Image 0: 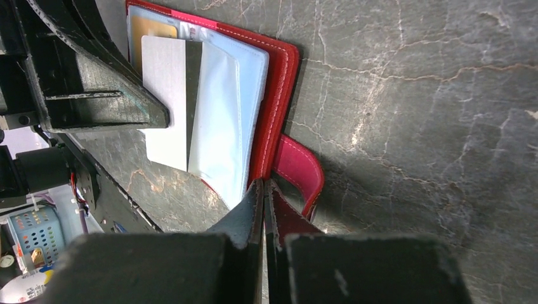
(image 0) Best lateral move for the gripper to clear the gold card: right.
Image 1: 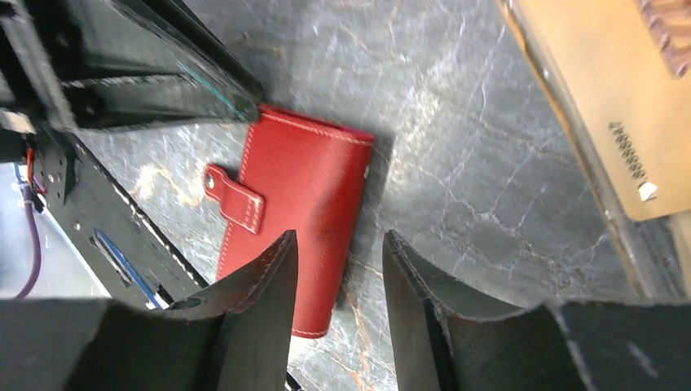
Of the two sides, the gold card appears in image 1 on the right.
